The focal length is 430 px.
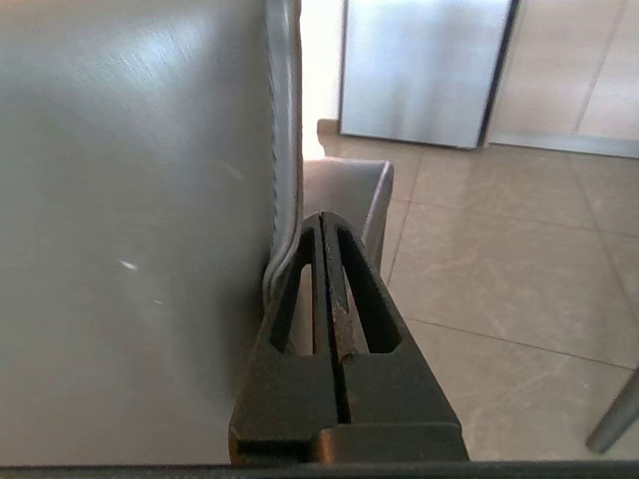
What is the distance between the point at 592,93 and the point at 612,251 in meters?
0.742

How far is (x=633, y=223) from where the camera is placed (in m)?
1.559

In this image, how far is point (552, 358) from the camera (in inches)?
41.19

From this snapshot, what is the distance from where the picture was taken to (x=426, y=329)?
3.599 ft

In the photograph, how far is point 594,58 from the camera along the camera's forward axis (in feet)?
5.660

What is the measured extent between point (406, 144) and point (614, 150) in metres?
0.843

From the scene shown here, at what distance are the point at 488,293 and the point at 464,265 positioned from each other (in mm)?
126

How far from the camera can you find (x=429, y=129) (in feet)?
6.495

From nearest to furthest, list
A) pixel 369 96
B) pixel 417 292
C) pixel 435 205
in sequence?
pixel 417 292, pixel 435 205, pixel 369 96

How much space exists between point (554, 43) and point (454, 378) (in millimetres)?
1445

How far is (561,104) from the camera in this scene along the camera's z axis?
184.7 cm

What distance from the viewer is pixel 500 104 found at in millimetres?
1916

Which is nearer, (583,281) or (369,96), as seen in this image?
(583,281)

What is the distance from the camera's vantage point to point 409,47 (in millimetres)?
1820

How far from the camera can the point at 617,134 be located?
1.848 m

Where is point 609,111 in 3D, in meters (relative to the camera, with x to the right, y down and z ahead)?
(1.149, -0.510, 1.811)

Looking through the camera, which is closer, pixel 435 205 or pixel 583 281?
pixel 583 281

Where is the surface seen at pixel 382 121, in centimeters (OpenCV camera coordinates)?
(28.8, -54.5, 203.2)

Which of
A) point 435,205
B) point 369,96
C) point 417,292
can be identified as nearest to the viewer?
point 417,292

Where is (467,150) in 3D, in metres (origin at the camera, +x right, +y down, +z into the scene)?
(0.669, -0.405, 2.022)

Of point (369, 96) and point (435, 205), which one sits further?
point (369, 96)

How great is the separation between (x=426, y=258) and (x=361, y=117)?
96.5cm

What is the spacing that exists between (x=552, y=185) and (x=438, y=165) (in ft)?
1.420
